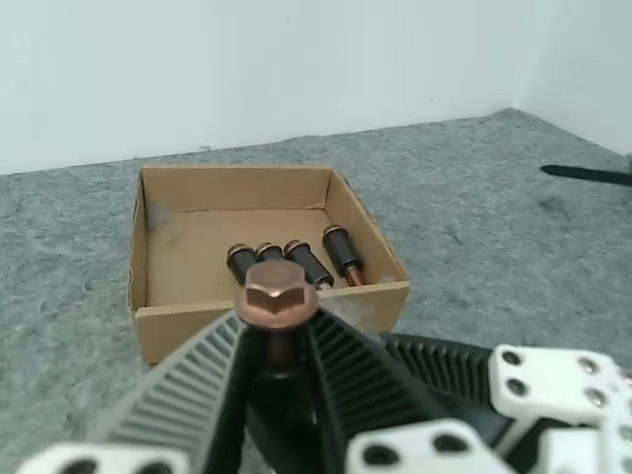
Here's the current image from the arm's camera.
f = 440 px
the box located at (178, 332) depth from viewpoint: 22.6 centimeters.
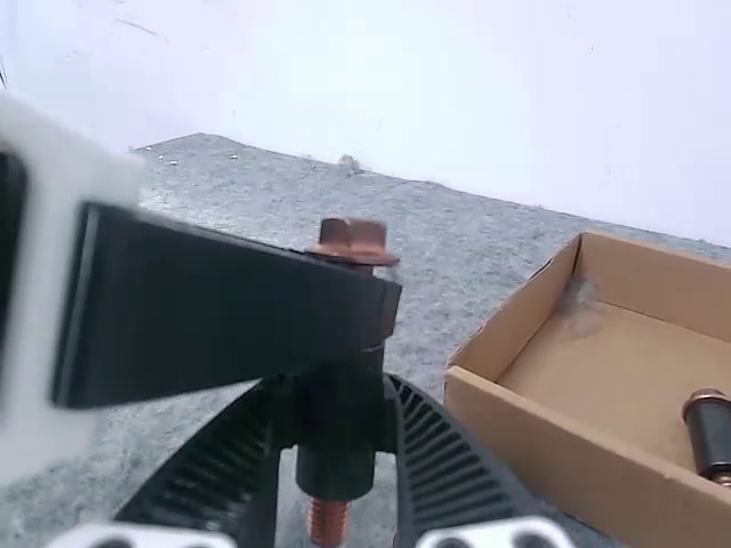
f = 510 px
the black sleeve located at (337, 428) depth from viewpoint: 11.1 centimeters.
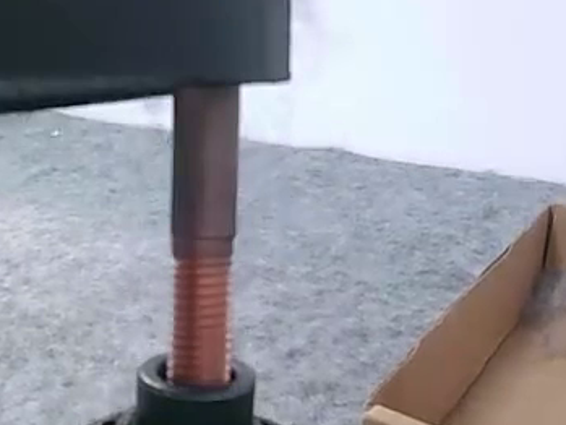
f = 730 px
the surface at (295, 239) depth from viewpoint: 38.7 centimeters.
